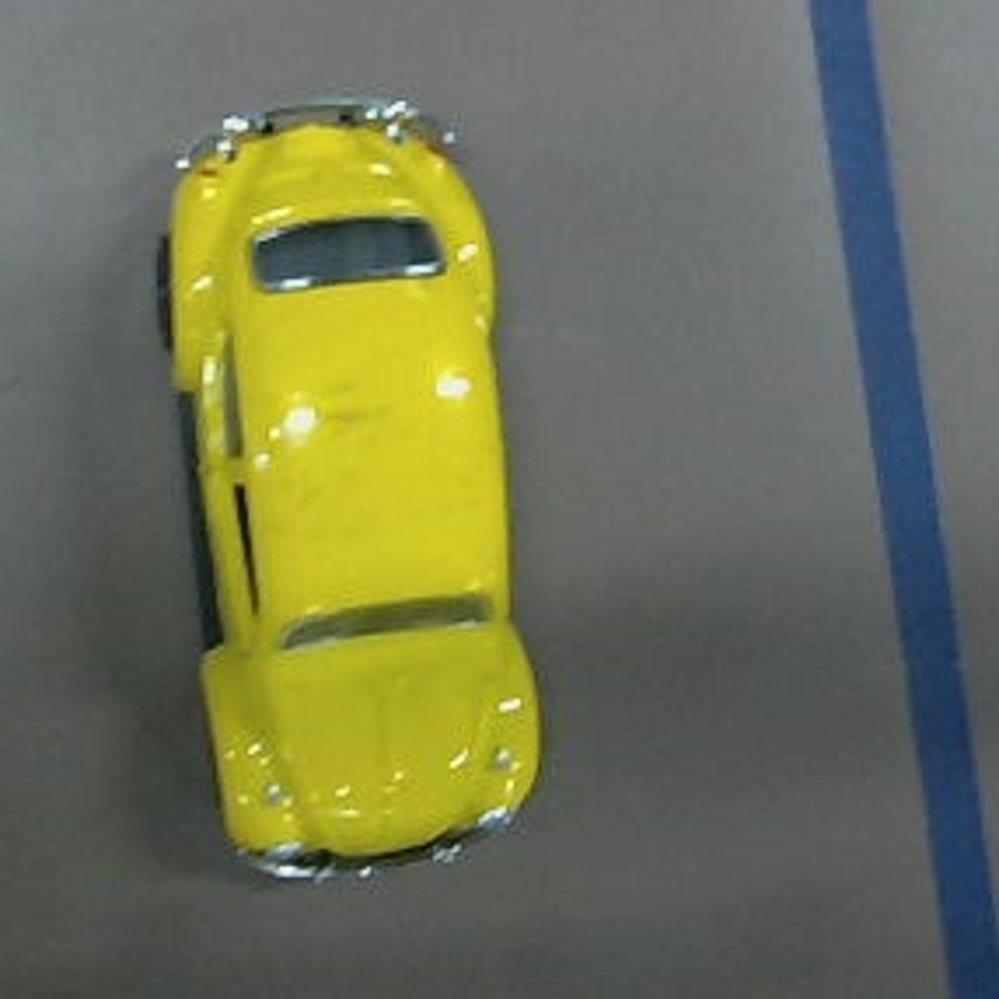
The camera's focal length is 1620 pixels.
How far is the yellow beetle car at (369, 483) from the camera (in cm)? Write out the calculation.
True span ≈ 4.3 cm
Opposite edges: (195, 504), (500, 469)
Span in the image = √((500 − 195)² + (504 − 469)²) = 307 px
Depth = focal length × true span / span in the image = 1620 × 4.3 / 307 = 22.7 cm
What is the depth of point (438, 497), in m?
0.221
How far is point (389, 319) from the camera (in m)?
0.220
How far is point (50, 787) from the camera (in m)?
0.244
